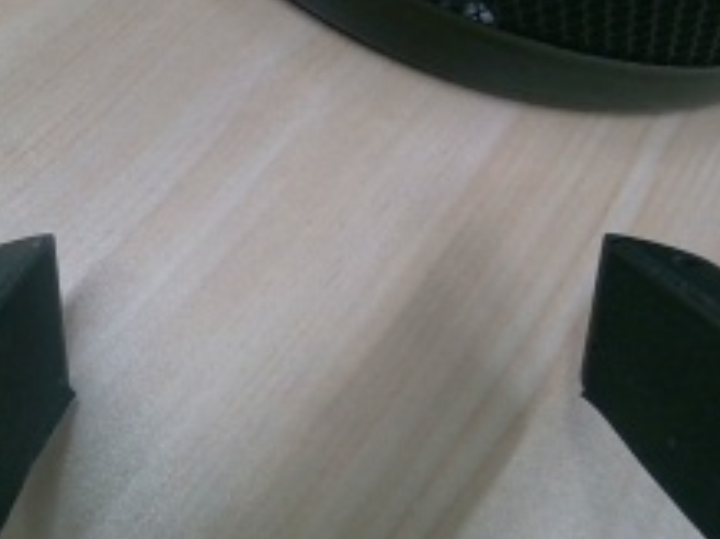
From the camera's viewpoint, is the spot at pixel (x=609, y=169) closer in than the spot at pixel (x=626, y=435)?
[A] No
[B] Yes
[A]
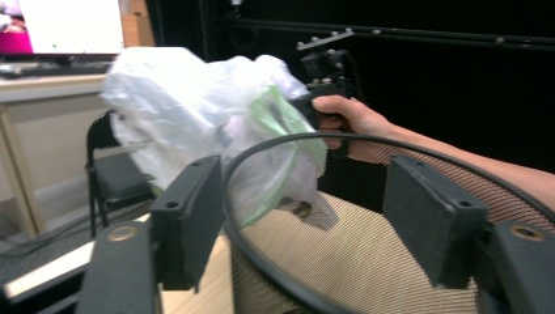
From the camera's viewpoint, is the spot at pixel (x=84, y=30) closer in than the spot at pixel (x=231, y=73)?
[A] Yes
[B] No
[B]
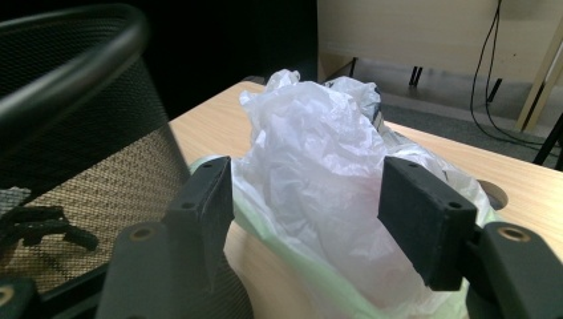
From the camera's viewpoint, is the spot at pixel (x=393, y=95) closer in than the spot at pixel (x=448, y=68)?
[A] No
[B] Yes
[A]
